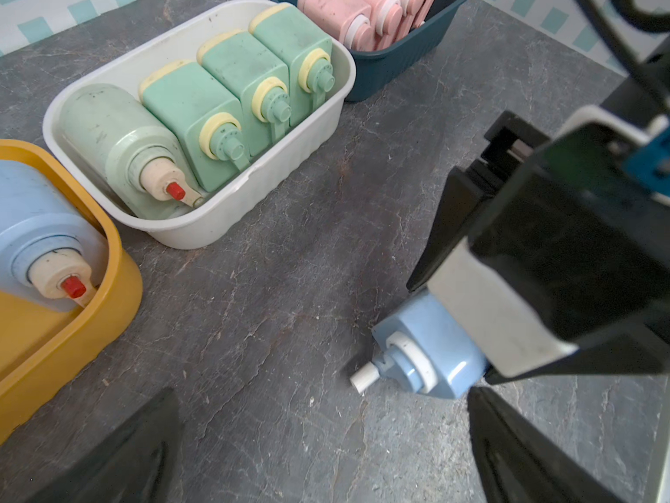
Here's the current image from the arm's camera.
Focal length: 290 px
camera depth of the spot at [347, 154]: 12.3 inches
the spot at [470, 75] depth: 15.7 inches
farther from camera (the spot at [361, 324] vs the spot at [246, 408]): the spot at [361, 324]
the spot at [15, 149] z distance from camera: 7.5 inches
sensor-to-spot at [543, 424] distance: 9.2 inches
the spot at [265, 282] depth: 9.7 inches
